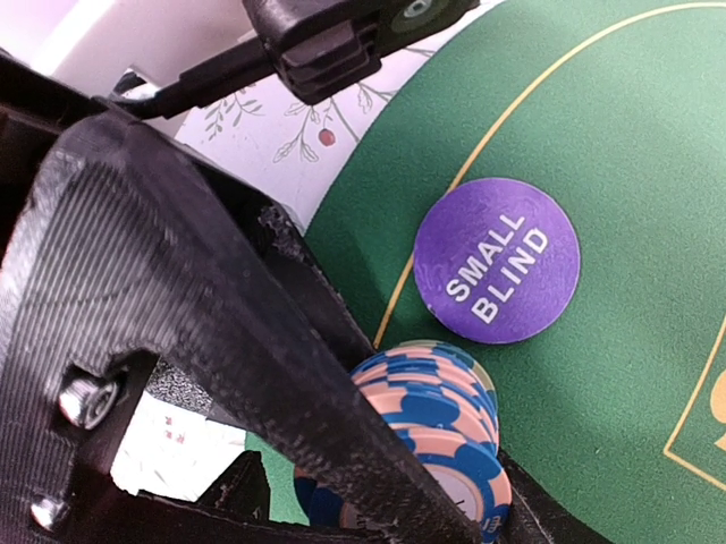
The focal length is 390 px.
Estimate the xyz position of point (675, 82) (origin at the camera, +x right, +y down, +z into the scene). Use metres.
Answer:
(0.109, -0.066, 0.094)

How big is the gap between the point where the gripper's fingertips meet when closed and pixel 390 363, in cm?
3.5

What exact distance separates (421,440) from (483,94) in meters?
0.11

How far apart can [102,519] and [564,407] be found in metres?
0.11

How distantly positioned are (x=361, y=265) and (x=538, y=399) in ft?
0.21

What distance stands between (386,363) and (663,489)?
0.09m

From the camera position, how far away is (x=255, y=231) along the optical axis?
0.299 ft

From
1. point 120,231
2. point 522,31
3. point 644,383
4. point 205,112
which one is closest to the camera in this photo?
point 120,231

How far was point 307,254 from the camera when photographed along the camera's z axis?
0.09 meters

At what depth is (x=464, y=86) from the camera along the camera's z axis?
0.12 m

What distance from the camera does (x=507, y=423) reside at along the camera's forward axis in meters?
0.10

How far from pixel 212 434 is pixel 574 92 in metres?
0.17

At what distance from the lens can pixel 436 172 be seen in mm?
115

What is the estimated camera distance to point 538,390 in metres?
0.09

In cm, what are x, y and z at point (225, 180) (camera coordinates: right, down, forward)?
(-3.1, -2.0, 8.0)

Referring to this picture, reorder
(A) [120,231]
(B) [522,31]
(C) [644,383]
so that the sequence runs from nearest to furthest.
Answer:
(A) [120,231] < (C) [644,383] < (B) [522,31]

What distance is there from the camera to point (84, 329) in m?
0.04

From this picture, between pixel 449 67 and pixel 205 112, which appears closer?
pixel 449 67

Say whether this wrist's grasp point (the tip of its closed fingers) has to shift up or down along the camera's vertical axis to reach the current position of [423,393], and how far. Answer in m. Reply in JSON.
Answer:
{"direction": "up", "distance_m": 0.029}

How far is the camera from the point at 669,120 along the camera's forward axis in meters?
0.09

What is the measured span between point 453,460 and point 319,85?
7.5 cm

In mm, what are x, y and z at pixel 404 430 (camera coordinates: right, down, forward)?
(7, 27, 62)

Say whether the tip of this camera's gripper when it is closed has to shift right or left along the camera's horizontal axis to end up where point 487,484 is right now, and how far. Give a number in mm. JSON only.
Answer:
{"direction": "right", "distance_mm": 22}

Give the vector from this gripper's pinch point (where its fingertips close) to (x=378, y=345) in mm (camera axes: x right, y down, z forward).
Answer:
(2, -31, 17)

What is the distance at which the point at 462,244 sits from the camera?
10.4 cm

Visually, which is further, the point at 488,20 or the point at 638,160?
the point at 488,20

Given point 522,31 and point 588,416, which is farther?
point 522,31
